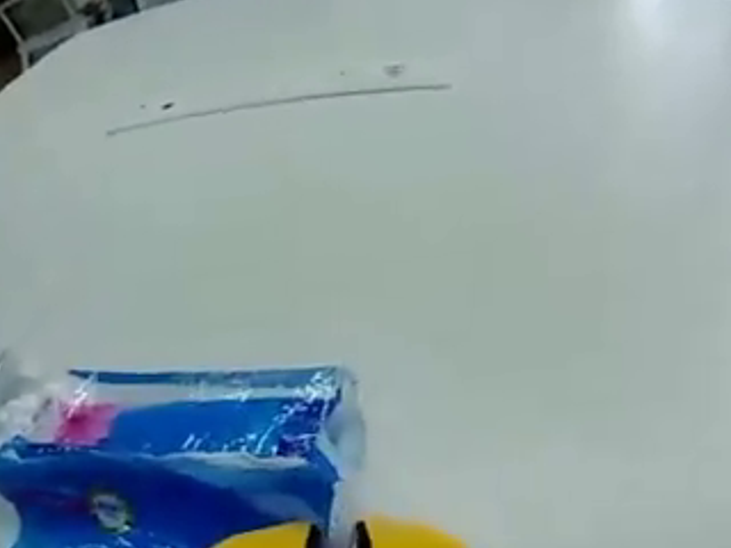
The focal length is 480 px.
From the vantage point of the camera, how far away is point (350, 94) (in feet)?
1.286

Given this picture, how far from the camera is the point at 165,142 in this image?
1.251ft

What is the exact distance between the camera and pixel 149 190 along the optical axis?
330 mm

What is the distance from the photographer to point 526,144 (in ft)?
1.028

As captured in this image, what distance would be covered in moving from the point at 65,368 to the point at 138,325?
4.9 centimetres

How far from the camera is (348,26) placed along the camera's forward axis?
0.542 m

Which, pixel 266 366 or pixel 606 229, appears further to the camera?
pixel 606 229

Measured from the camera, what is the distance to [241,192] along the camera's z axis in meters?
0.308

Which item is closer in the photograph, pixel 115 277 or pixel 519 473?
pixel 519 473

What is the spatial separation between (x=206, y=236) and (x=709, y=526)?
301 millimetres

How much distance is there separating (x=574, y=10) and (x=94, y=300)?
66.1 centimetres

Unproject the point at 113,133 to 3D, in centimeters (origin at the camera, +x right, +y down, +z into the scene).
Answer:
(-24.7, -14.5, 42.0)

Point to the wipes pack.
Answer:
(161,494)

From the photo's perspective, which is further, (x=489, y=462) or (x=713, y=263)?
(x=713, y=263)

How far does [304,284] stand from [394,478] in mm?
111

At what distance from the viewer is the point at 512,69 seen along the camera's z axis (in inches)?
15.94

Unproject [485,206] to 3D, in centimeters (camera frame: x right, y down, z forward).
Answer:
(6.9, -3.9, 27.1)

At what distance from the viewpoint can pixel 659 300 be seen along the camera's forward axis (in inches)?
8.33
